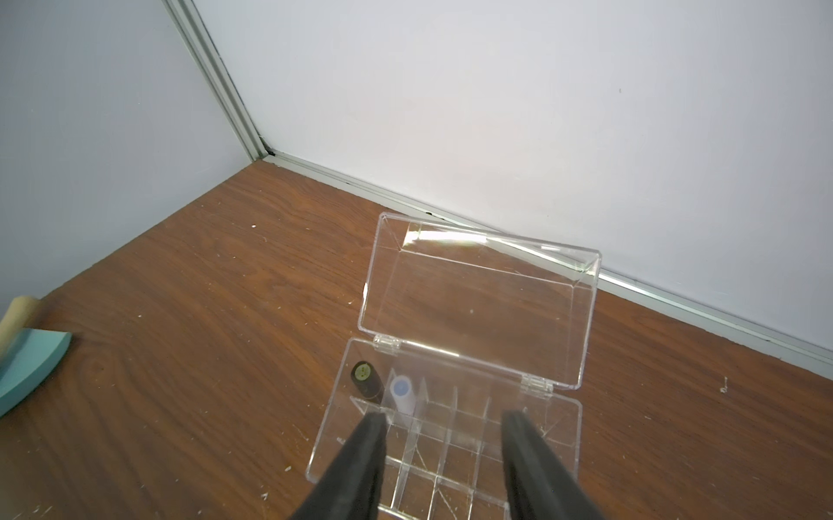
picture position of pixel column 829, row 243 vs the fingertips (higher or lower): Higher.
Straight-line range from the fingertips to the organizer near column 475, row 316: 11 inches.
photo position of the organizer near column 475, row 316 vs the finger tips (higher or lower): Higher.
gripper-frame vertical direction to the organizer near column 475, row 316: Down.
